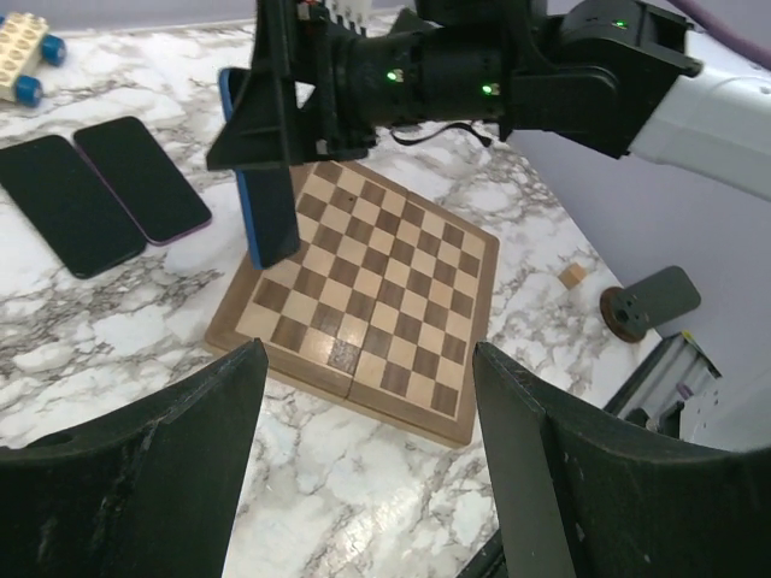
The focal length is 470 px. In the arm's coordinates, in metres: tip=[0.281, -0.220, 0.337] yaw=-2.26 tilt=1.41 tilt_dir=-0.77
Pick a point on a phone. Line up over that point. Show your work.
Phone: pixel (63, 198)
Going straight down, the gripper lands at: (226, 486)
Gap right in the image ~ -0.189 m
Gap up in the image ~ 0.239 m
Image right, in the arm's axes = (cos(yaw), sin(yaw)) = (cos(-2.26), sin(-2.26)) = (-0.636, -0.772)
Image up, in the arm's axes = (-sin(yaw), cos(yaw)) = (0.772, -0.636)
Move = gap right * image right + gap up * image up = -0.189 * (-0.636, -0.772) + 0.239 * (0.772, -0.636) = (0.305, -0.006) m
New position = tip + move = (0.281, -0.220) + (0.305, -0.006) = (0.586, -0.226) m
Length of the move = sqrt(0.305**2 + (-0.006)**2) = 0.305 m
Lined up before the move (within 0.02 m)? 0.305 >= 0.02, so no
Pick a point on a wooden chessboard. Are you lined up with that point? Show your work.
Wooden chessboard: pixel (370, 319)
Going straight down, the gripper lands at: (226, 486)
Gap right in the image ~ 0.117 m
Gap up in the image ~ 0.169 m
Image right, in the arm's axes = (cos(yaw), sin(yaw)) = (cos(-2.26), sin(-2.26)) = (-0.636, -0.772)
Image up, in the arm's axes = (-sin(yaw), cos(yaw)) = (0.772, -0.636)
Move = gap right * image right + gap up * image up = 0.117 * (-0.636, -0.772) + 0.169 * (0.772, -0.636) = (0.056, -0.198) m
New position = tip + move = (0.281, -0.220) + (0.056, -0.198) = (0.337, -0.418) m
Length of the move = sqrt(0.056**2 + (-0.198)**2) = 0.206 m
Lined up (within 0.02 m)? 0.206 >= 0.02, so no
